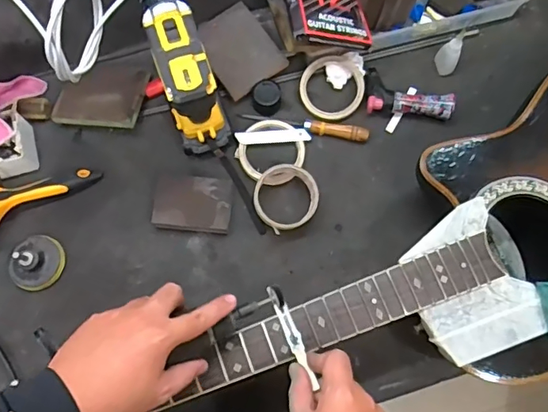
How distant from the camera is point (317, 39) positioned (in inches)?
25.85

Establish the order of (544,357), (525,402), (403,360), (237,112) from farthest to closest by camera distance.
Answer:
(525,402), (237,112), (403,360), (544,357)

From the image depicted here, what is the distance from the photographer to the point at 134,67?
2.365 feet

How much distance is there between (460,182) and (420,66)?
249mm

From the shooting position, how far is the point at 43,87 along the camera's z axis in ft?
2.411

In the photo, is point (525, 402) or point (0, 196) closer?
point (0, 196)

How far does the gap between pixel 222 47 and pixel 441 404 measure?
3.630 ft

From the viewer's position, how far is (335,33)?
663 millimetres

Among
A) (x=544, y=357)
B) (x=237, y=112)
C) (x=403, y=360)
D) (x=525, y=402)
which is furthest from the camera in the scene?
(x=525, y=402)

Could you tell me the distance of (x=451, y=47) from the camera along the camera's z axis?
69.1 centimetres

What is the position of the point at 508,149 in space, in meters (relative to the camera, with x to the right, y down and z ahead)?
(0.284, -0.069, 0.597)

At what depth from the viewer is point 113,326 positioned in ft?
1.464

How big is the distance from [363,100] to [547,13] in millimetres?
342

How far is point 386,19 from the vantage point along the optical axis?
72.0 cm

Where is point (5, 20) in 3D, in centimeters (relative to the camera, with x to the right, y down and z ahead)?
(-34.8, -23.9, 63.8)

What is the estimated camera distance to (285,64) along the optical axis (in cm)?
71.9

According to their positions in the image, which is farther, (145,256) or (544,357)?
(145,256)

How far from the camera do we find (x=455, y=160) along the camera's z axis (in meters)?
0.598

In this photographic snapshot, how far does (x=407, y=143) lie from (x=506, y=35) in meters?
0.243

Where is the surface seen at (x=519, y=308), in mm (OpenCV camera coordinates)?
(271, 113, 546)

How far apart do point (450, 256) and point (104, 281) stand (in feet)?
1.444

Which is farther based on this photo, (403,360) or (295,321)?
(403,360)

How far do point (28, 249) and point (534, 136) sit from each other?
652mm
